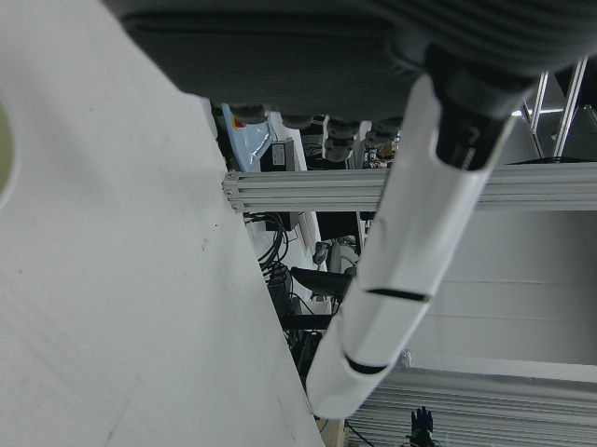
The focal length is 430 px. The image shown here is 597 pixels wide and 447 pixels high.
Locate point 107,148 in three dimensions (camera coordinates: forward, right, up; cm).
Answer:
(43.4, -19.3, 7.4)

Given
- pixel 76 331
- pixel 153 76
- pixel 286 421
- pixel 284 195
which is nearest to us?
pixel 76 331

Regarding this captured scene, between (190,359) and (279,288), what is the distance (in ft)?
1.64

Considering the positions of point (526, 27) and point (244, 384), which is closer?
point (526, 27)

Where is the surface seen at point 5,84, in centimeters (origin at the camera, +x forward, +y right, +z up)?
(32.6, -22.3, 10.4)

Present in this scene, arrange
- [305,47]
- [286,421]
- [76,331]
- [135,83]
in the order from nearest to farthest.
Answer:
[305,47], [76,331], [135,83], [286,421]

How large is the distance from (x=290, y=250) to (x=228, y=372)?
618mm

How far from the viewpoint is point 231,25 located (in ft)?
0.27

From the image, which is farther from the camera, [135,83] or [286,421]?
[286,421]

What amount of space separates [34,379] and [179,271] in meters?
0.23

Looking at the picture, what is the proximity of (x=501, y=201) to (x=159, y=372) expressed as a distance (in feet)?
1.60

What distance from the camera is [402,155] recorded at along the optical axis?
0.367 ft

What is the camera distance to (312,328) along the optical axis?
1.19m

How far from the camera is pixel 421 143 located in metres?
0.10

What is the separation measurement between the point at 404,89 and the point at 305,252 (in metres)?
1.42

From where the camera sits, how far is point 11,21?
0.33 m

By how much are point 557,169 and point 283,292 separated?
2.417 feet

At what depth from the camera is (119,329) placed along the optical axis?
0.46m

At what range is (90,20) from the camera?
1.337 ft

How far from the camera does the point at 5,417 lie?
12.91 inches

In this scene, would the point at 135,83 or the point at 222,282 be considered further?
the point at 222,282

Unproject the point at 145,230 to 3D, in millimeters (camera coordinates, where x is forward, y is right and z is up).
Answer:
(495, -178, -10)

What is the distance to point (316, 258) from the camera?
1.65 meters
